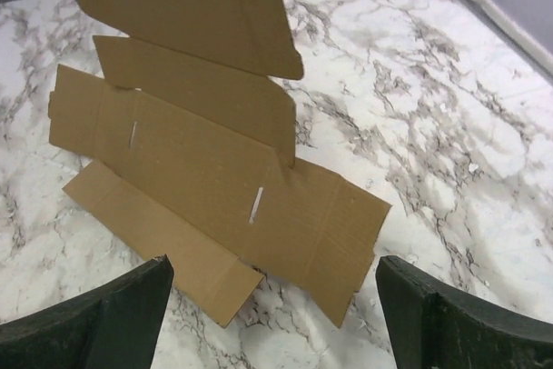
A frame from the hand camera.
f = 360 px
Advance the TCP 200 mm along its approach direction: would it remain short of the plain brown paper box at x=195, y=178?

No

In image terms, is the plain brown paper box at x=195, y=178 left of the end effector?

Yes

